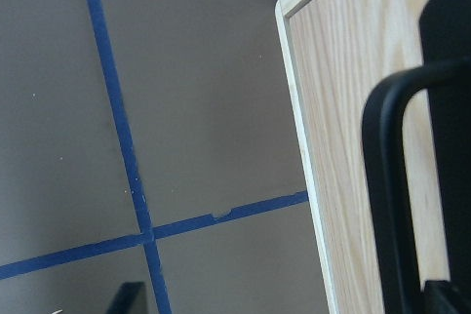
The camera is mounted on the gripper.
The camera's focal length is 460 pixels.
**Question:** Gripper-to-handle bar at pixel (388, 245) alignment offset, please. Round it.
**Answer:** 3cm right / 2cm up.

